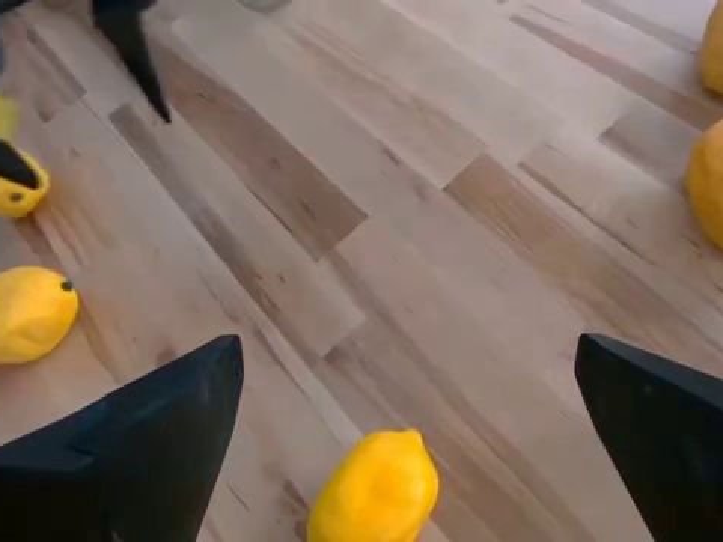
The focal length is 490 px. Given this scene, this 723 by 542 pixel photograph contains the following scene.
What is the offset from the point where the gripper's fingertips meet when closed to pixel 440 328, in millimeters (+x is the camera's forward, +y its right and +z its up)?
(165, 31, -13)

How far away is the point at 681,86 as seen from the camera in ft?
0.993

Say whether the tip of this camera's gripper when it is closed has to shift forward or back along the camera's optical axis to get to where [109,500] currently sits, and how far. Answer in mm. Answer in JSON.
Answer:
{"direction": "back", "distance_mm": 47}

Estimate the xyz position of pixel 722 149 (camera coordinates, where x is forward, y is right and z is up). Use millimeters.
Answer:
(236, 178, 60)

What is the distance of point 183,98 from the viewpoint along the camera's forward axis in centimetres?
39.0

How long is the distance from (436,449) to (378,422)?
0.033 metres

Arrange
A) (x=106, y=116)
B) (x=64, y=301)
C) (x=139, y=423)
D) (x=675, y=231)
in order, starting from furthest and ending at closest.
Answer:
(x=106, y=116), (x=64, y=301), (x=675, y=231), (x=139, y=423)

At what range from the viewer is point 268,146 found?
13.86 inches

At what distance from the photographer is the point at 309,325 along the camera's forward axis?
291 mm

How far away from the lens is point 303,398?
0.274 metres

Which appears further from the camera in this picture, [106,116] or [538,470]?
[106,116]

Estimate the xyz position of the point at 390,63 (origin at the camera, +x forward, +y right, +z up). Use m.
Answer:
(0.360, 0.022, 0.152)

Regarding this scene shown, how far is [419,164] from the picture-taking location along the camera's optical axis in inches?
12.60

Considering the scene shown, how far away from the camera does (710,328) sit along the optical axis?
0.803 feet

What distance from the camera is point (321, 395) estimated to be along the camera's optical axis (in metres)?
0.273

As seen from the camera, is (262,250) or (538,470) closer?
(538,470)

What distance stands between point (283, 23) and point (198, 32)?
0.078 meters

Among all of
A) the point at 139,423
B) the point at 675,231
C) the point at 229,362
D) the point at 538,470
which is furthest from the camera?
the point at 675,231

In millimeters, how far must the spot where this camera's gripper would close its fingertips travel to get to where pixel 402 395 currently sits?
163

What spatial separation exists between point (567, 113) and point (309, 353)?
222 mm

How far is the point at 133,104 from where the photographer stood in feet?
1.312

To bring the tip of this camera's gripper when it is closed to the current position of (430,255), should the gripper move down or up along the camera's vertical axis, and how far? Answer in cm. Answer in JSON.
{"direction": "up", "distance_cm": 2.8}

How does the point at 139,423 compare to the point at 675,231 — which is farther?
the point at 675,231

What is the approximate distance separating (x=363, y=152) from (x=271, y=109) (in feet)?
0.282

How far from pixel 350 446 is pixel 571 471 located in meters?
0.111

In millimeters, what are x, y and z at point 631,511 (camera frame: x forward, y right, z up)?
(221, 125, -111)

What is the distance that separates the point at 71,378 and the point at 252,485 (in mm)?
141
